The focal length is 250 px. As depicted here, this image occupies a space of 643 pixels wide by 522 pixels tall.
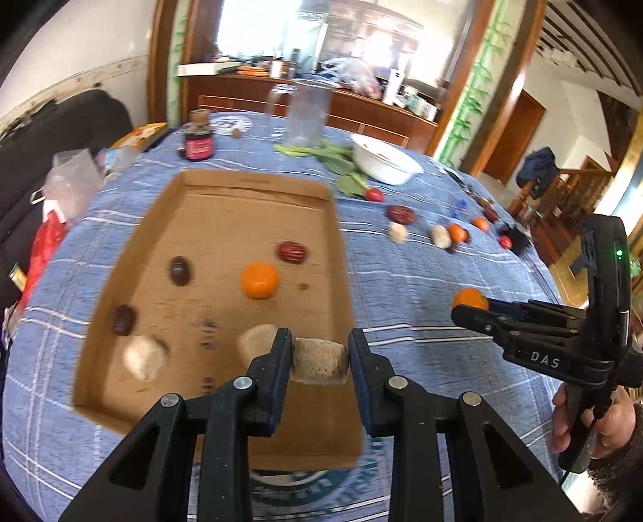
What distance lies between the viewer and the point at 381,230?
33.8cm

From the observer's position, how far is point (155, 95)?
87.0 cm

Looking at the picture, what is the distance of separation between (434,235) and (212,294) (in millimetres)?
310

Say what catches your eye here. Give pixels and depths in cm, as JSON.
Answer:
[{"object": "cardboard tray", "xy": [257, 183], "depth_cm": 29.8}, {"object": "pale chunk", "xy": [319, 360], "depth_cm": 11.0}]

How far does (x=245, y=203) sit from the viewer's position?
0.304 meters

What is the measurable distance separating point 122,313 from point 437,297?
0.330 meters

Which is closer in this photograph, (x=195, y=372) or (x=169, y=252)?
(x=195, y=372)

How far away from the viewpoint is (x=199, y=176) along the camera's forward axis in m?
0.279

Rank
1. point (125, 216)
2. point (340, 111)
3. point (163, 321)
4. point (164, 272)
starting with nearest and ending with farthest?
point (163, 321) < point (164, 272) < point (125, 216) < point (340, 111)

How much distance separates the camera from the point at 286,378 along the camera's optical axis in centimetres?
9.3

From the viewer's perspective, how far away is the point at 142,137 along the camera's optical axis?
2.568 feet

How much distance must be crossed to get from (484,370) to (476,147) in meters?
1.142

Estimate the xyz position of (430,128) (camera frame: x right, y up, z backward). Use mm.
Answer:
(468, 605, -853)

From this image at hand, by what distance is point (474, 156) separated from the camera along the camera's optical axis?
0.924m

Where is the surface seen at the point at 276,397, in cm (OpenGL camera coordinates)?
(-1.5, -4.4, -7.6)

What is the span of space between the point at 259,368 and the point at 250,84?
3.610 ft

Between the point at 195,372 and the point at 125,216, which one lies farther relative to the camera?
the point at 125,216

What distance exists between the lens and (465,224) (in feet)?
1.303
